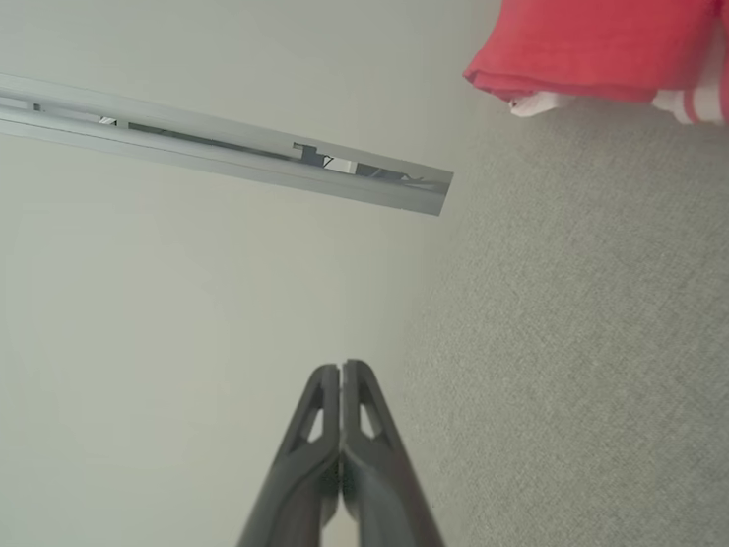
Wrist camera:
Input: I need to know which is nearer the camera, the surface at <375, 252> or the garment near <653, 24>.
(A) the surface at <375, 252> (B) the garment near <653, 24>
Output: B
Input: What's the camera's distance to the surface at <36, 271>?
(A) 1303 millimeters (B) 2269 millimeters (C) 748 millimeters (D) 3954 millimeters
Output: C
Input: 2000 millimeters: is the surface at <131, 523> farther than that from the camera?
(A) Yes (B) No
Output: B
